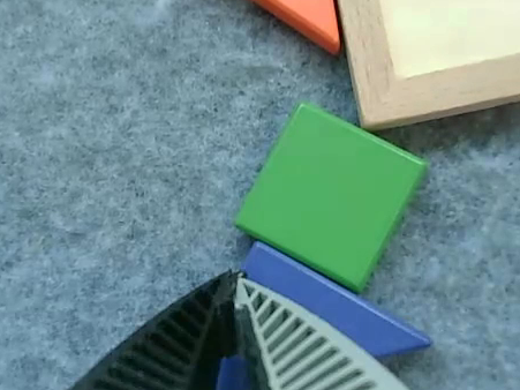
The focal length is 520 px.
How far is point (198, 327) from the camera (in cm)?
11.0
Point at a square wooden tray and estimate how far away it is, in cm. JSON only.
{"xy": [460, 23], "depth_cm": 13.1}
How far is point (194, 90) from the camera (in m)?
0.141
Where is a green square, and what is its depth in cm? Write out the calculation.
Position in the image: (329, 196)
Opposite edges: (267, 161), (394, 228)
Apparent span = √((394 - 267)² + (228 - 161)²) = 144 px
Physical span ≈ 3.4 cm
Distance from the camera = focal length × physical span / apparent span = 520 × 3.4 / 144 = 12.3 cm
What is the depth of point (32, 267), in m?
0.144
